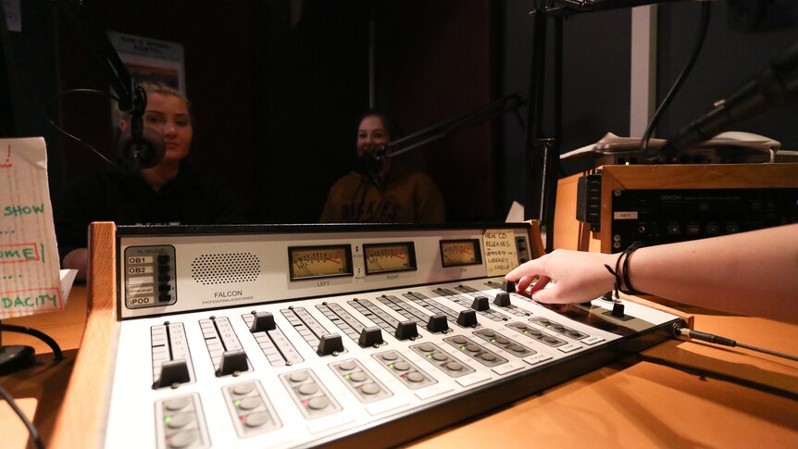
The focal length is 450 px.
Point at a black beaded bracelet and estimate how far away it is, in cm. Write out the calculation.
Position in the image: (624, 271)
Endpoints: (617, 297), (631, 243)
Size in the image = √((631 − 617)² + (297 − 243)²) = 56 px
Physical size ≈ 7.0 cm
Distance from the camera = focal length × physical size ÷ size in the image = 450 × 7.0 ÷ 56 = 56.2 cm
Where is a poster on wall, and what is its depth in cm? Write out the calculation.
Position in the image: (149, 61)
Endpoints: (108, 39), (184, 74)
Size in the image = √((184 − 108)² + (74 − 39)²) = 84 px
Physical size ≈ 28.8 cm
Distance from the camera = focal length × physical size ÷ size in the image = 450 × 28.8 ÷ 84 = 154.3 cm
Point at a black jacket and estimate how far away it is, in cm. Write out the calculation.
Position in the image: (139, 204)
Endpoints: (54, 211), (233, 196)
Size in the image = √((233 − 54)² + (211 − 196)²) = 180 px
Physical size ≈ 51.3 cm
Distance from the camera = focal length × physical size ÷ size in the image = 450 × 51.3 ÷ 180 = 128.2 cm
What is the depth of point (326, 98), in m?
1.917
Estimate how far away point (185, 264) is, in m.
0.585
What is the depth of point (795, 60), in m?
0.338
